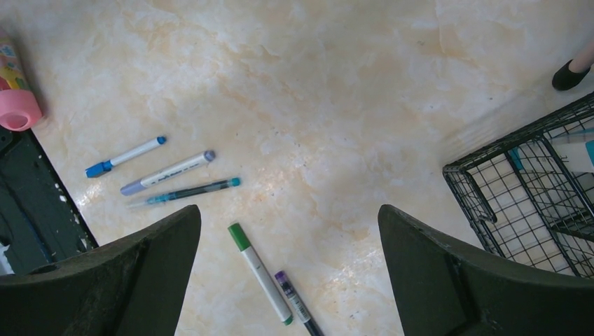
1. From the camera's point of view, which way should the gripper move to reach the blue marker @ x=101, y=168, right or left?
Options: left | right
left
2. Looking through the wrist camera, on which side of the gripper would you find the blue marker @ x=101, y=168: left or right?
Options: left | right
left
